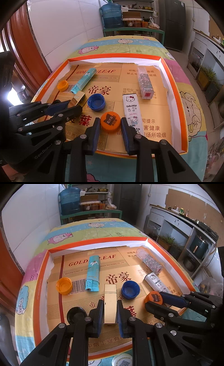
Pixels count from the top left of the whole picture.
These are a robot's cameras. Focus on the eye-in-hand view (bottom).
<question>Is the teal lighter near (93, 273) more than 0.9 cm wide, edge to edge? Yes or no?</question>
<answer>yes</answer>
<question>So how far is the shallow orange-rimmed tray near (98, 240) from the black cap near (76, 315)? Roughly is fine. Tell me briefly.</question>
<answer>Straight line: 18 cm.</answer>
<question>From this vantage point, how far off is the teal lighter near (93, 273)? Roughly is fine. Answer in a sentence.</question>
<answer>That's 15 cm.</answer>
